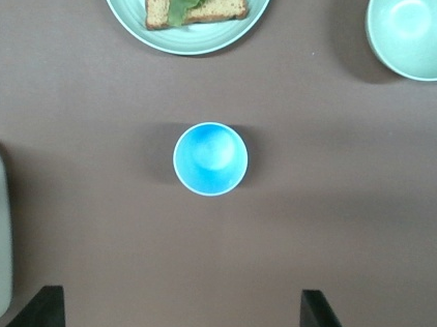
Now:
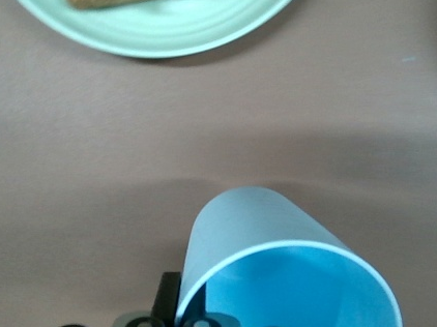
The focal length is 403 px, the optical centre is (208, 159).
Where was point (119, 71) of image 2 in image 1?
[169, 60]
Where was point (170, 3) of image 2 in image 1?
[194, 26]
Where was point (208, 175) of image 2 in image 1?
[213, 112]
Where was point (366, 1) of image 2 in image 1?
[292, 24]
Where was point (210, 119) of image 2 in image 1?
[214, 84]
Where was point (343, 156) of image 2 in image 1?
[281, 103]
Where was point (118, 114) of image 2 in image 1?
[168, 82]
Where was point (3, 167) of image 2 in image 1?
[110, 108]
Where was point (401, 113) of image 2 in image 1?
[310, 81]
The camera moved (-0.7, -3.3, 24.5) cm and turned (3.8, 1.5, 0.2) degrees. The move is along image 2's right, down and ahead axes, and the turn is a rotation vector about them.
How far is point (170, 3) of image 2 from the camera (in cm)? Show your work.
In image 1: (194, 26)
Lens distortion: small
Corrected for the turn = (194, 26) rotated by (-3.8, -1.5, -0.2) degrees = (183, 55)
Disparity in y = 55 - 3 = 52 px
Pixels from centre = 55 - 159 = -104 px
Depth = (focal length * move down - pixels from centre * move ahead) / disparity = (403 * (-3.3) - (-104) * 24.5) / 52 = (-1329.9 - (-2548)) / 52 = 1218.1 / 52 = 23.4 cm
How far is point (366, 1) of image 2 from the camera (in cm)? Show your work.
In image 1: (292, 24)
Lens distortion: small
Corrected for the turn = (292, 24) rotated by (-3.8, -1.5, -0.2) degrees = (279, 53)
Disparity in x = 279 - 366 = -87 px
Pixels from centre = 279 - 208 = 71 px
Depth = (focal length * move right - pixels from centre * move ahead) / disparity = (403 * (-0.7) - 71 * 24.5) / (-87) = (-282.1 - 1739.5) / (-87) = -2021.6 / (-87) = 23.2 cm
